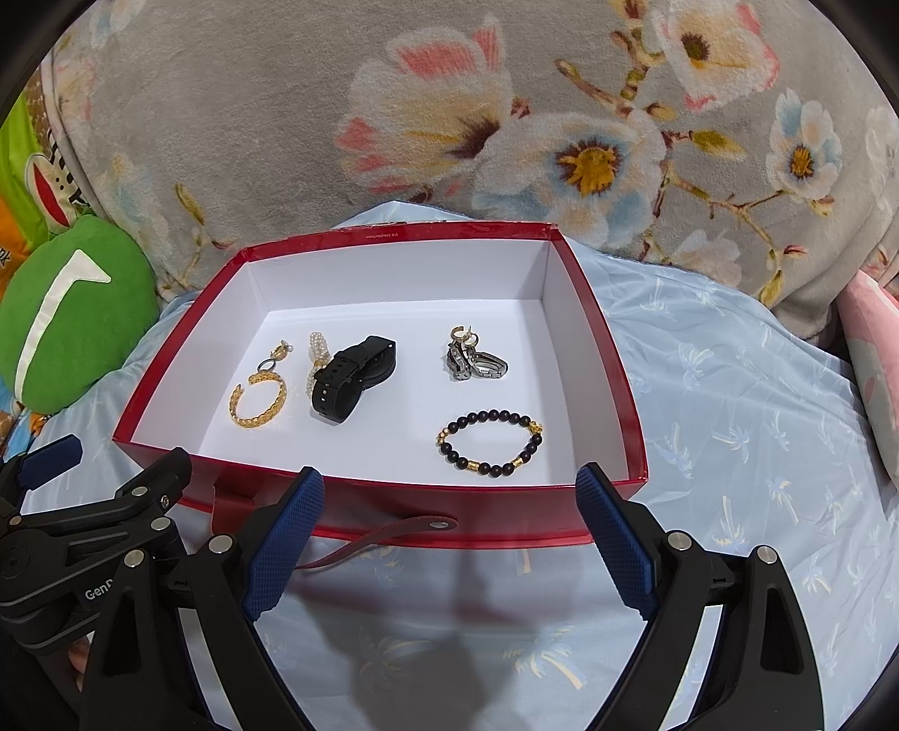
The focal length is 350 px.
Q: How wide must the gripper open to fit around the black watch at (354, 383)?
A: The black watch at (354, 383): about 38 mm.
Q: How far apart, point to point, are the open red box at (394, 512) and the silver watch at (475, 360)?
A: I'd say 161 mm.
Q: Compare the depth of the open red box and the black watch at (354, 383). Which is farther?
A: The farther one is the black watch.
